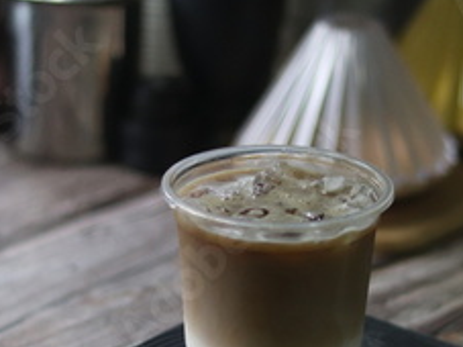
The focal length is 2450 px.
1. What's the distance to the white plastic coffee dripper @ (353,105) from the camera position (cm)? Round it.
127 cm.
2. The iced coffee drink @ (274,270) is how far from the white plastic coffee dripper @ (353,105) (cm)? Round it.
30 cm.
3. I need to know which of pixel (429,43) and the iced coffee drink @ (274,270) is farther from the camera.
Pixel (429,43).
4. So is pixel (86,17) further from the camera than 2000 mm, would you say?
No.
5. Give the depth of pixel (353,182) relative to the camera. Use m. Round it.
1.02 m.
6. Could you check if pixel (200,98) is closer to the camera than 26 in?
No.
